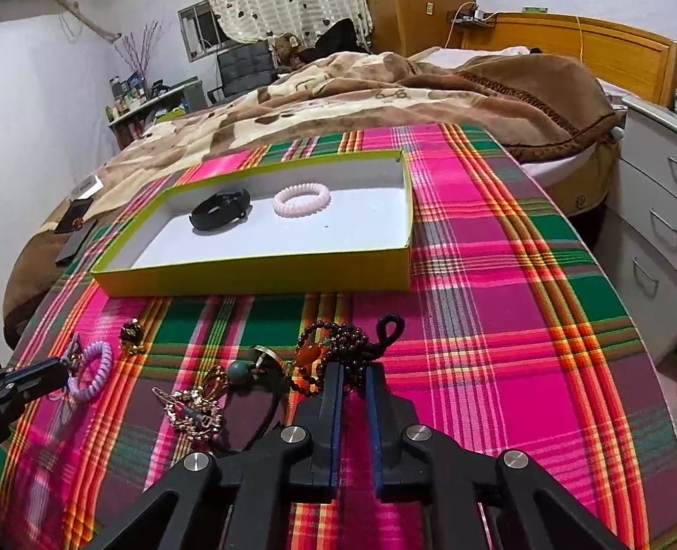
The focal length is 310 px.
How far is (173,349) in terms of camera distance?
187mm

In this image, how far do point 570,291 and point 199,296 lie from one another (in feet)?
0.854

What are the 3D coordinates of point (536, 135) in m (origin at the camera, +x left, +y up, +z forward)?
(-0.428, 0.315, 0.540)

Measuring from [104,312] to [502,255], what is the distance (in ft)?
1.117

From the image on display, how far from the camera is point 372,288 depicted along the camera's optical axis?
189 mm

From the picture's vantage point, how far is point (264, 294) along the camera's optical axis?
20.9 centimetres

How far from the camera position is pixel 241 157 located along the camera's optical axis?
45.5 cm

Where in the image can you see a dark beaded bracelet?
(343, 347)

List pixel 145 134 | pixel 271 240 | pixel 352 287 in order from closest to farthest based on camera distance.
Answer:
pixel 352 287
pixel 271 240
pixel 145 134

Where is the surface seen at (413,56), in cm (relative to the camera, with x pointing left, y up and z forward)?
(-44.7, 137.4, 157.5)

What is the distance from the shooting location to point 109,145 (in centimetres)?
183.0

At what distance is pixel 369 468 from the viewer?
0.115 m

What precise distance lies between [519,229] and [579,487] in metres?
0.187

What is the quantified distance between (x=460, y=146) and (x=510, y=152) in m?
0.283

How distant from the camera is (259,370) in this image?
0.499ft

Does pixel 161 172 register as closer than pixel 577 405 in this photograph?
No

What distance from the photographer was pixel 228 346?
18.1 cm

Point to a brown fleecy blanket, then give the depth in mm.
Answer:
(379, 89), 909 mm

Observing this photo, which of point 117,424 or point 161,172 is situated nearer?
point 117,424
